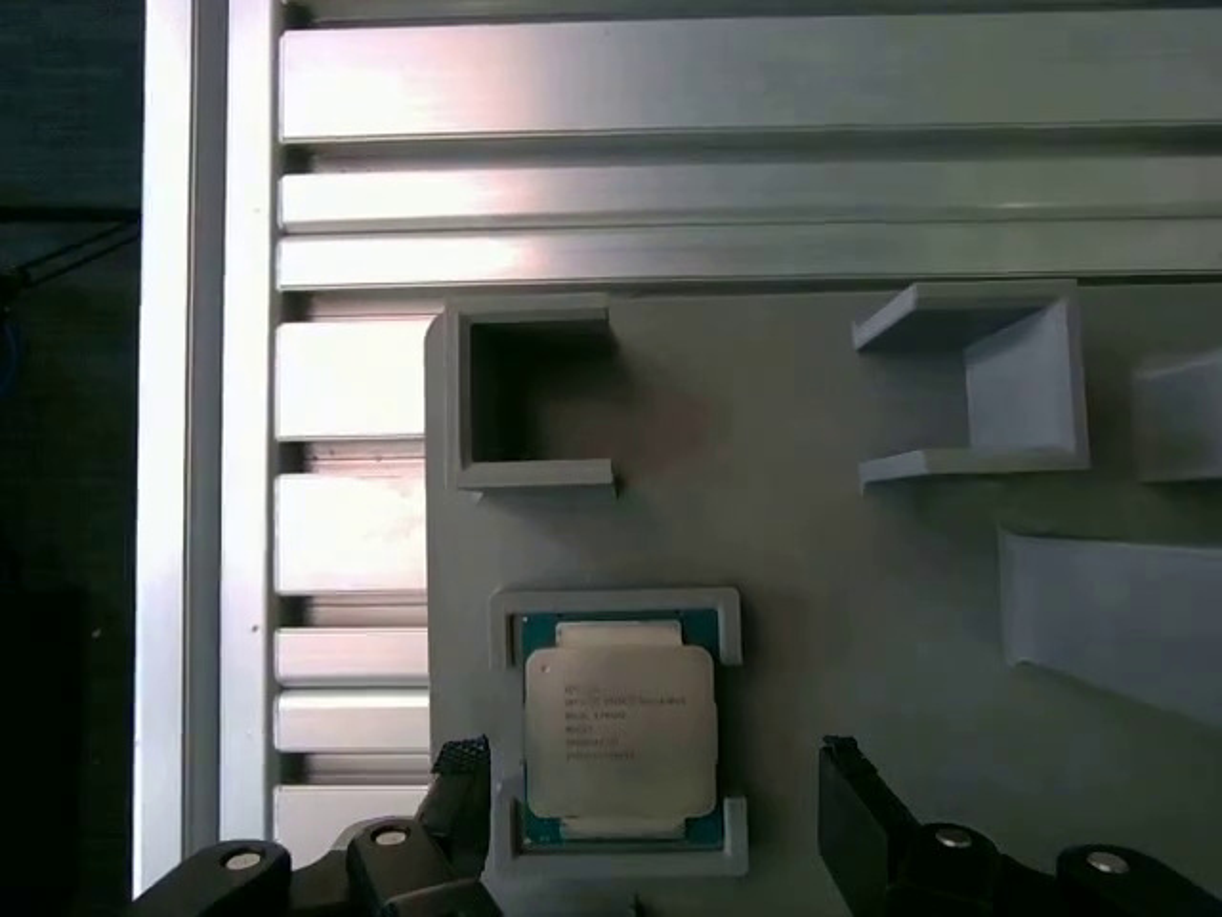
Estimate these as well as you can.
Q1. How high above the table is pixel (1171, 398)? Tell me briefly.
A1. It's 17 millimetres up.

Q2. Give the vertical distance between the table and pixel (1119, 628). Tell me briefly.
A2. It's 47 millimetres up.

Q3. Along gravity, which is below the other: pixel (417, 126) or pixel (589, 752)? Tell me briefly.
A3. Pixel (417, 126) is lower.

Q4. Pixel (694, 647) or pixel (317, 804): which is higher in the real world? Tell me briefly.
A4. It's pixel (694, 647).

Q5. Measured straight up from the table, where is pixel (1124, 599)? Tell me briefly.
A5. It's 49 millimetres up.

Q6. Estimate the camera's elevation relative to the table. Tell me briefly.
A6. The camera is at 195 millimetres.

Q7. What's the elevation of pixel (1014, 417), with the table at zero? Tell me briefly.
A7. Its height is 28 millimetres.

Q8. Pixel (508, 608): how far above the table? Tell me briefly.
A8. Its height is 19 millimetres.

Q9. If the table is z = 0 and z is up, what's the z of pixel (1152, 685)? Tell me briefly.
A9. It's 55 millimetres up.

